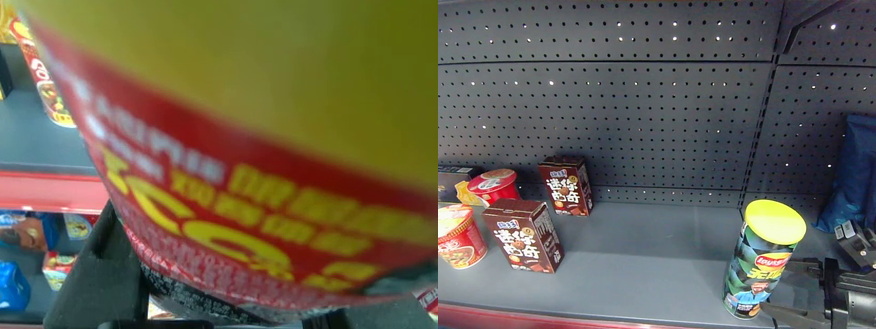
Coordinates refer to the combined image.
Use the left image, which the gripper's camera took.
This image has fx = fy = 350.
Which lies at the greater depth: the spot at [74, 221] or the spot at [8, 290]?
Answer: The spot at [74, 221].
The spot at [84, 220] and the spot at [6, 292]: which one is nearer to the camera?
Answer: The spot at [6, 292].
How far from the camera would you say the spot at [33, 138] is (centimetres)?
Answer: 35.5cm.
